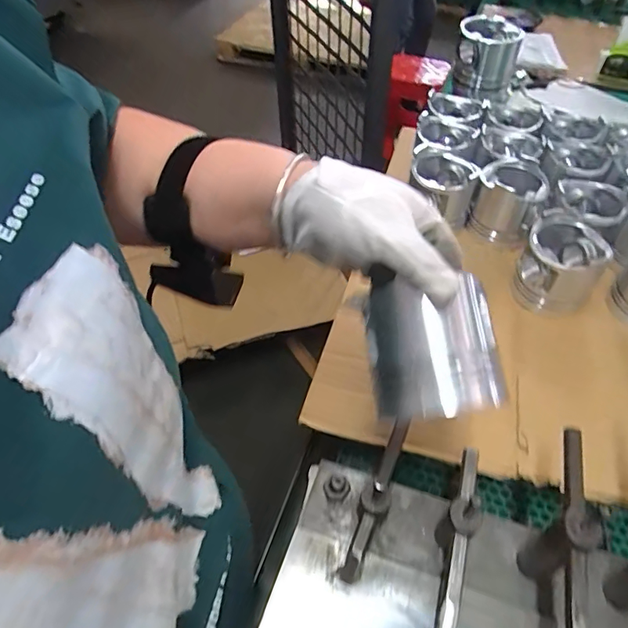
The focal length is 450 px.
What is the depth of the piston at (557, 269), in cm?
49.7
